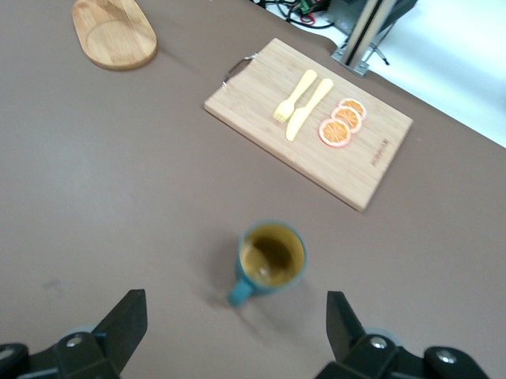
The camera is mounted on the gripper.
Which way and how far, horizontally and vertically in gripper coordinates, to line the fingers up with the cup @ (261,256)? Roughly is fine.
Right 2 cm / down 5 cm.

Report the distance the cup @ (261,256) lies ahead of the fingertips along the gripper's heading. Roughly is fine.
26 cm.

